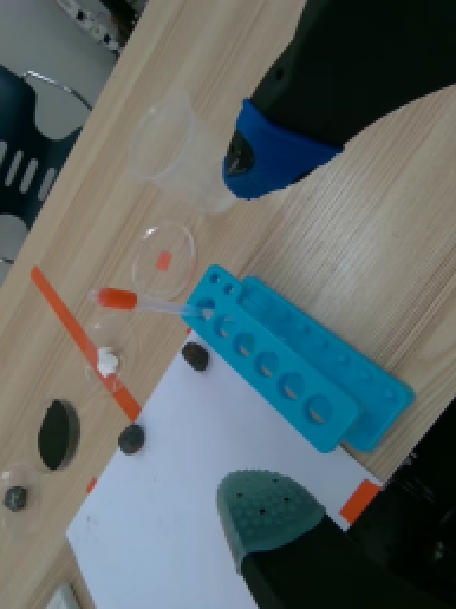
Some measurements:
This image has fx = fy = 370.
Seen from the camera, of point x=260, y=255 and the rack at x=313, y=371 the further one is point x=260, y=255.
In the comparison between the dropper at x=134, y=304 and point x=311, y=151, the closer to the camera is point x=311, y=151.
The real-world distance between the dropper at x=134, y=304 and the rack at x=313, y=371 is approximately 0.119 m.
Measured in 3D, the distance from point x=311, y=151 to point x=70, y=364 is 0.457 m.
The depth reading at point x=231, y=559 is 0.309 m.
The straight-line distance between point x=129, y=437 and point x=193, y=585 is 0.141 m.
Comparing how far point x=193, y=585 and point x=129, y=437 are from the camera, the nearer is point x=193, y=585.
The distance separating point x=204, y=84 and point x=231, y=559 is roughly 0.495 m.
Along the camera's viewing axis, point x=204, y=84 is 0.443 m out.
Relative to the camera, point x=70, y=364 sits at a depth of 0.476 m.
